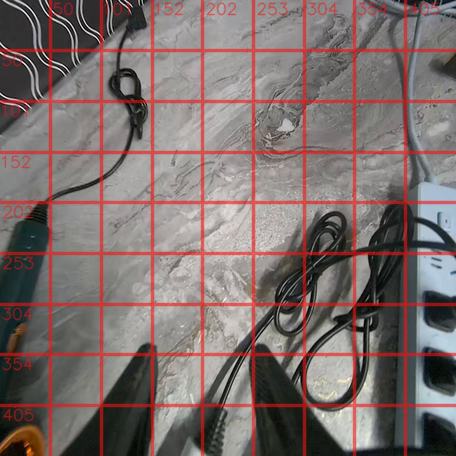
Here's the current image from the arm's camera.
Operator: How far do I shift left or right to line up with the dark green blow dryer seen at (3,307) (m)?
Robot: 0.177 left
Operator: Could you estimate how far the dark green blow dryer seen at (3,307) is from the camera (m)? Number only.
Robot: 0.224
